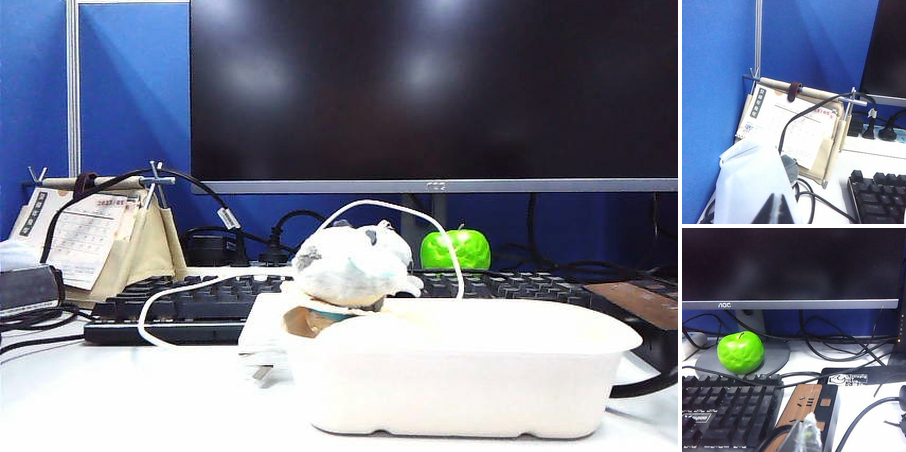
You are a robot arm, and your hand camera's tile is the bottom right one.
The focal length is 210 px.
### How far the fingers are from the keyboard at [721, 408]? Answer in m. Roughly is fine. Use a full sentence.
The keyboard at [721, 408] lies roughly 0.24 metres from the fingertips.

